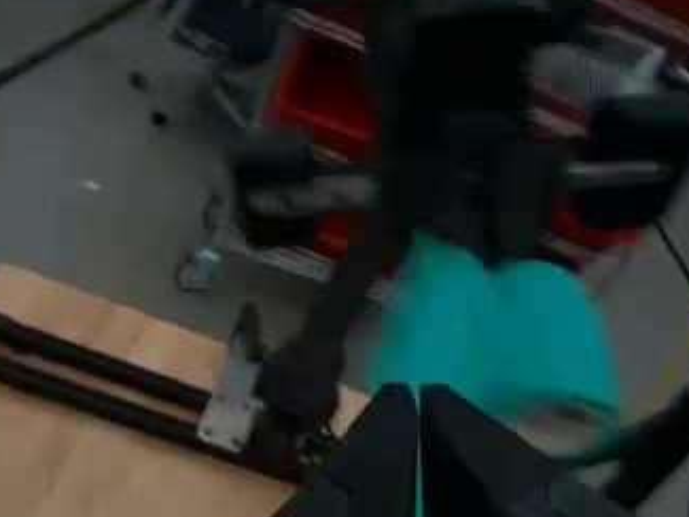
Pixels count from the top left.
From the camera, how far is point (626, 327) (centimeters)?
314.8

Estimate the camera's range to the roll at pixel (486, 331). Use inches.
8.6

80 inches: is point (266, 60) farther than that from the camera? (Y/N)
Y

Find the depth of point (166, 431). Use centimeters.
73.6

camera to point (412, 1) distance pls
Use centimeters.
23.9

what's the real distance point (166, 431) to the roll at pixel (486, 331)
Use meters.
0.593

